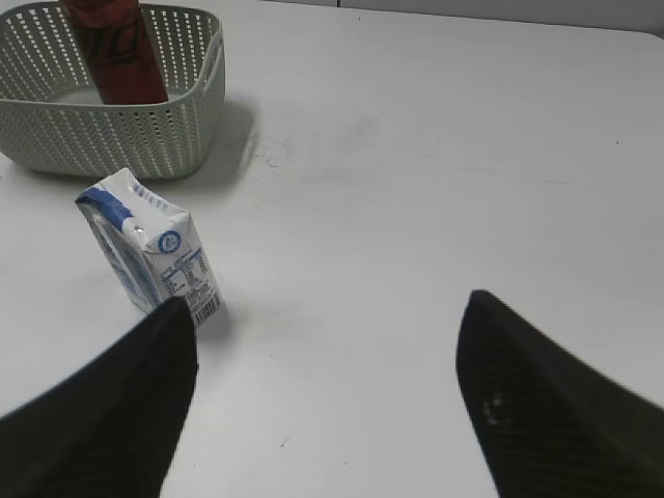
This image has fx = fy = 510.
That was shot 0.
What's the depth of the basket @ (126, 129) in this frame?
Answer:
378 mm
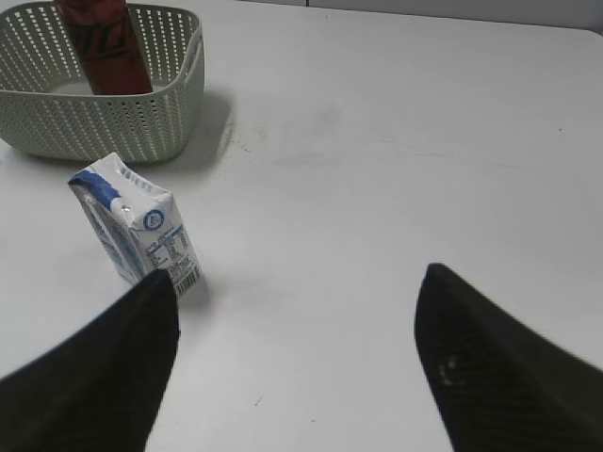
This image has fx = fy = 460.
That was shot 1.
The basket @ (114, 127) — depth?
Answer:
387 mm
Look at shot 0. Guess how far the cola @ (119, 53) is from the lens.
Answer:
400 mm
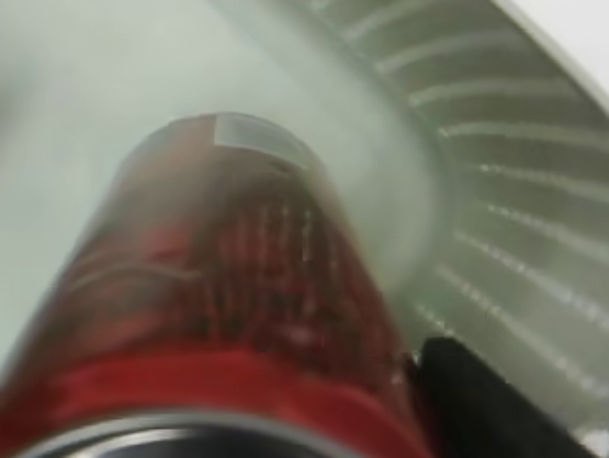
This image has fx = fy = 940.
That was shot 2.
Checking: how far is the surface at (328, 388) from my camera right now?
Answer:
87 mm
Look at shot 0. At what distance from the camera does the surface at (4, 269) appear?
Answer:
395 mm
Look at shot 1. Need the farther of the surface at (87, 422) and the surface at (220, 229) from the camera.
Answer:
the surface at (220, 229)
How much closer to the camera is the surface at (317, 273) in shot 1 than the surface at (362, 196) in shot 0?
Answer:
67 mm
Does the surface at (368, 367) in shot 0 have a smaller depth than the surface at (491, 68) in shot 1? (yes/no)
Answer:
yes
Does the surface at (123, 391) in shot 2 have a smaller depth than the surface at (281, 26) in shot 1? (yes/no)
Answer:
yes
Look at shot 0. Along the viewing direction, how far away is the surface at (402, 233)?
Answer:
405 mm
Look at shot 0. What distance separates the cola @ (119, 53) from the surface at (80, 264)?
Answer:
166 mm
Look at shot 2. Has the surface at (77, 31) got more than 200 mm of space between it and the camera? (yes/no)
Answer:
yes
